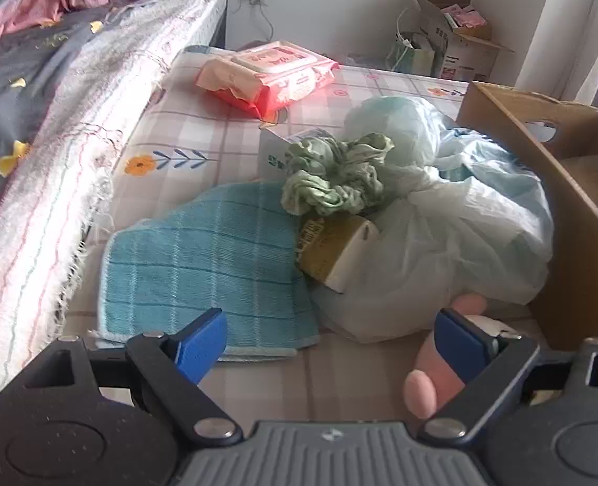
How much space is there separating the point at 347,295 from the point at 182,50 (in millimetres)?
561

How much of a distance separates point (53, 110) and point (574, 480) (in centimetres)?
52.3

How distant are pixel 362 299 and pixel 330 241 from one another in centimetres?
4.6

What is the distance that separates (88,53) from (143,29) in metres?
0.125

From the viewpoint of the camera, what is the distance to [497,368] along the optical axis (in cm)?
7.7

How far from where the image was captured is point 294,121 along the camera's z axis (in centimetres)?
49.4

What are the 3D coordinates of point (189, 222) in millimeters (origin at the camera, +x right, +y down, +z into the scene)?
(-82, -15, 284)

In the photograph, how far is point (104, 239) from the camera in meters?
0.318

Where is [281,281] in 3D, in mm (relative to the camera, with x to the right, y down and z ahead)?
(-13, 29, 291)

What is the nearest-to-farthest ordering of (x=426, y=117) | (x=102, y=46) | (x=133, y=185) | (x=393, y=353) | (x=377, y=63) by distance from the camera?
(x=393, y=353)
(x=426, y=117)
(x=133, y=185)
(x=102, y=46)
(x=377, y=63)

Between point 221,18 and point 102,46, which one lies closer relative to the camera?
point 102,46

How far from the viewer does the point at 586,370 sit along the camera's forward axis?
0.220 feet

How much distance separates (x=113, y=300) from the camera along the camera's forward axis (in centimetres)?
25.4

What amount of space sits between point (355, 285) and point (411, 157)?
0.351 feet

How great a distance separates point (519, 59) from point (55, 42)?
5.835ft

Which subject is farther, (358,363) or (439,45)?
(439,45)

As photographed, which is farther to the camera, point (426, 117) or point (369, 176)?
point (426, 117)

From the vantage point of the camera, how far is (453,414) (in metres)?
0.063

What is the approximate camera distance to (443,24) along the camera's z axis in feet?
5.167

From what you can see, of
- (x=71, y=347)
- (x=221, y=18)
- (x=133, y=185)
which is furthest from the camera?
(x=221, y=18)

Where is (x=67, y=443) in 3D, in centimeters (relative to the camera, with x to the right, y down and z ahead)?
(-4.1, 3.5, 5.3)

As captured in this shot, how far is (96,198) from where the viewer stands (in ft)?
0.978

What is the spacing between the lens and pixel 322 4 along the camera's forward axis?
174.2 centimetres
